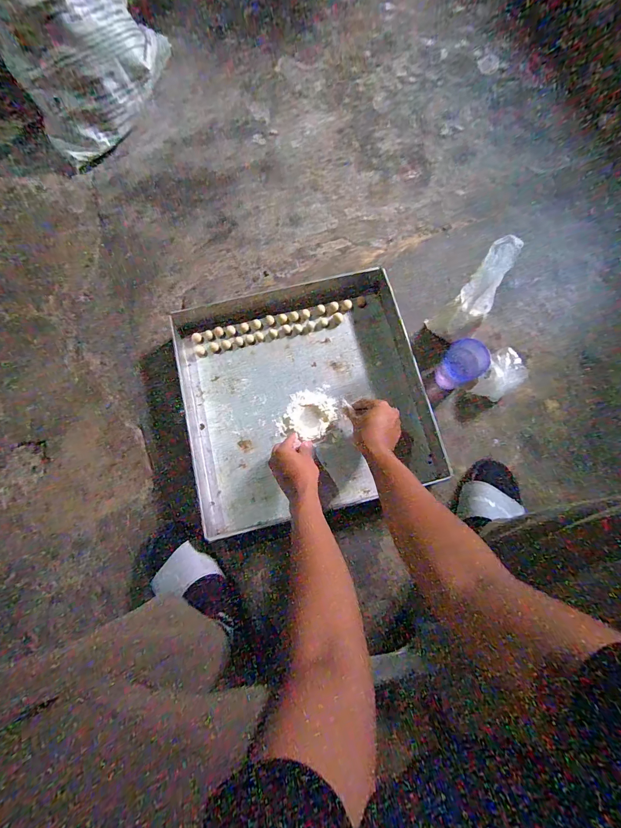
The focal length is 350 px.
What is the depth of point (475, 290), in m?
0.621
